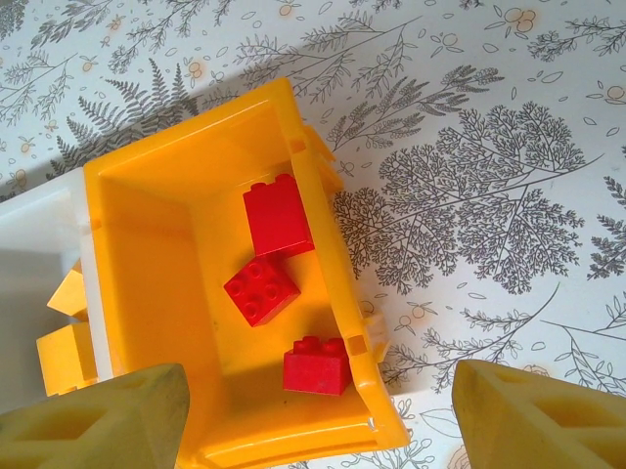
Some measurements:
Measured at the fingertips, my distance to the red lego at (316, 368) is 4.3 in.
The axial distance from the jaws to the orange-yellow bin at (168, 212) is 6.0 in.
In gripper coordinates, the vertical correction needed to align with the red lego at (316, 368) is 2.9 in down.
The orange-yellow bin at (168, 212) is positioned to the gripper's left.
